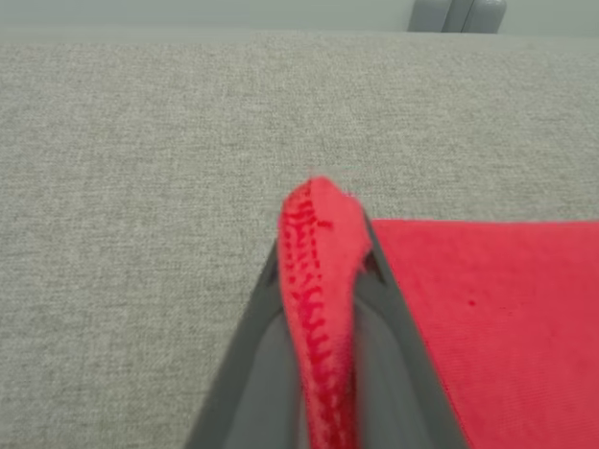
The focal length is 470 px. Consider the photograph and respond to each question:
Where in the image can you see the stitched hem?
[320, 292]

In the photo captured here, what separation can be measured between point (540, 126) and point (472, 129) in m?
0.033

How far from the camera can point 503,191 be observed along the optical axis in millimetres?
175

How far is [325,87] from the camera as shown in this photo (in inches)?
8.10

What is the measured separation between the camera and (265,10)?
51.9 centimetres

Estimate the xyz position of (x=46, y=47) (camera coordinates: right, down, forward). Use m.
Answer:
(-0.118, -0.083, 0.214)

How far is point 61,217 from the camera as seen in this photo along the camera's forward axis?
0.517 feet

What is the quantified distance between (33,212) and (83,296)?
0.129 feet

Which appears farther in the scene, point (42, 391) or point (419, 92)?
point (419, 92)

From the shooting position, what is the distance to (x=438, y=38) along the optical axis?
243 mm

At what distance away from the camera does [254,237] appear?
157 mm

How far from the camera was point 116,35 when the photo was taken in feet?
0.732

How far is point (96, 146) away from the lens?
0.177m

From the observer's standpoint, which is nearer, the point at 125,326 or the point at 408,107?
the point at 125,326

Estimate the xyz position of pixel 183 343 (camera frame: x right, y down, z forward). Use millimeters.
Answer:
(-32, 33, 135)

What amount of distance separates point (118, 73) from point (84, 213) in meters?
0.079

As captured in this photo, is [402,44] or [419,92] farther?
[402,44]

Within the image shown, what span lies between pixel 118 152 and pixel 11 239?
0.047 metres
